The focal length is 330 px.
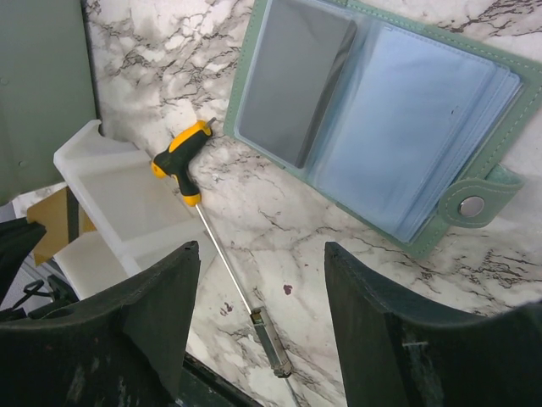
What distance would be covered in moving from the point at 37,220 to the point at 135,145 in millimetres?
111

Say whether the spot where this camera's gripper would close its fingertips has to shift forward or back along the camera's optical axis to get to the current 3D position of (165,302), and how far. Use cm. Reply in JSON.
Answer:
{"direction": "back", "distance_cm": 4.7}

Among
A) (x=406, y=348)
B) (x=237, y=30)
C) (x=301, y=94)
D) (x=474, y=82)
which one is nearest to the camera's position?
(x=406, y=348)

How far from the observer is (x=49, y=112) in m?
0.308

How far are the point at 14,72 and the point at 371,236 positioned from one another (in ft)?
1.045

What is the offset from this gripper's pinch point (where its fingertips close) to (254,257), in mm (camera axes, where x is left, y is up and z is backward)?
(10, -22, -119)

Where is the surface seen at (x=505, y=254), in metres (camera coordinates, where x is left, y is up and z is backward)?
(-0.113, -0.024, -0.161)

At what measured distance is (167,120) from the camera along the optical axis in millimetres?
290

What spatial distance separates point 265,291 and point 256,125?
0.437ft

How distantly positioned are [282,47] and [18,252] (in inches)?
9.60

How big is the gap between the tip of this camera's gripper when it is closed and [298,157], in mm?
79

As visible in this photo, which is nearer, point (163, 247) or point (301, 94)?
point (301, 94)

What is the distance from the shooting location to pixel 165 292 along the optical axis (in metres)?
0.102

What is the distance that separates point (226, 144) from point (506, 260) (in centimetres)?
19.2

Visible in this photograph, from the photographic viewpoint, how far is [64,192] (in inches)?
10.62

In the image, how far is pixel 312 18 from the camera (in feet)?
0.596

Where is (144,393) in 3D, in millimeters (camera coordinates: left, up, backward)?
(34, -49, -85)

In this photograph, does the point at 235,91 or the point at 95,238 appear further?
the point at 95,238

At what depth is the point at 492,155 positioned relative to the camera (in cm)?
15.1

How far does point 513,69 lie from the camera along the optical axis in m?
0.141

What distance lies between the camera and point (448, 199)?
0.439 ft

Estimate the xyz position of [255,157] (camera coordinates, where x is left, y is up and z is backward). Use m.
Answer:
(0.013, 0.035, -0.241)

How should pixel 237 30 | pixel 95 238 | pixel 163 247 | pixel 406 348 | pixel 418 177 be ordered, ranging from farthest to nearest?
pixel 95 238, pixel 163 247, pixel 237 30, pixel 418 177, pixel 406 348

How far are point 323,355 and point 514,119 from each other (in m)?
0.198

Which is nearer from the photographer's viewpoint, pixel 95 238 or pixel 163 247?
pixel 163 247

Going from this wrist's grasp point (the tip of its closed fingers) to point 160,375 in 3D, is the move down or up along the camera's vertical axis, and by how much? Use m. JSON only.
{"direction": "down", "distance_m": 0.030}

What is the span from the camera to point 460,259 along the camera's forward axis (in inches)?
6.85
